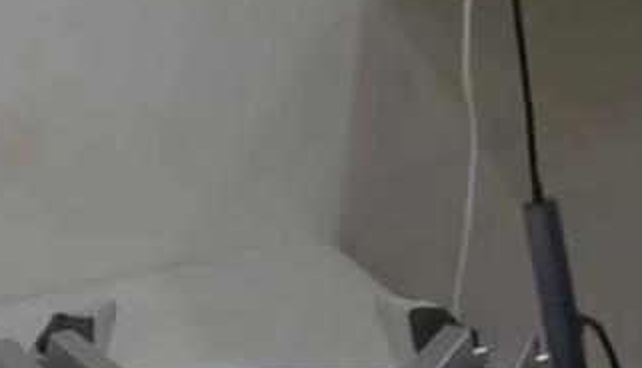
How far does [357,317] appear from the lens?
0.525 m

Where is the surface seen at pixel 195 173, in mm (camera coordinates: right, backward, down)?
(-121, -617, -10)

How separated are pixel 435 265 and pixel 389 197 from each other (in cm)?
10.0

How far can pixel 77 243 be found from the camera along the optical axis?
58.5 cm

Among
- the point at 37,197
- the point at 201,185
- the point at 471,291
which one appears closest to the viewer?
the point at 37,197

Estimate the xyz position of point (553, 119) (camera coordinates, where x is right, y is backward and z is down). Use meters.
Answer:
(0.246, -0.757, -0.071)

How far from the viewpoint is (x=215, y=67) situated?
60.3 cm

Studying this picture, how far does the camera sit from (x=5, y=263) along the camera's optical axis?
562 millimetres

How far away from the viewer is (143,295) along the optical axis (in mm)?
571

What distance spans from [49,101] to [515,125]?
480mm

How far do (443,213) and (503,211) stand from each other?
73mm

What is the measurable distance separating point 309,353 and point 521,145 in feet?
1.253

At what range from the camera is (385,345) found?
0.489m

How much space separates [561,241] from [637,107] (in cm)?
41.1

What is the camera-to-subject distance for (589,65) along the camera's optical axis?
754 mm

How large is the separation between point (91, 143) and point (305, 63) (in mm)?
217

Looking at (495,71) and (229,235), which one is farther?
(495,71)

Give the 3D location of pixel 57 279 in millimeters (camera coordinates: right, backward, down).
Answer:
(-245, -585, 89)

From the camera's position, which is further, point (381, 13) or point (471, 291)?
point (471, 291)

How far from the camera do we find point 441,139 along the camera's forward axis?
71.6cm

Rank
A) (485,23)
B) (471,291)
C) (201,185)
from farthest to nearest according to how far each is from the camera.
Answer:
1. (471,291)
2. (485,23)
3. (201,185)

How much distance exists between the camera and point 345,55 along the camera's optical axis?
65.3 cm

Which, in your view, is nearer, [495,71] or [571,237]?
[495,71]
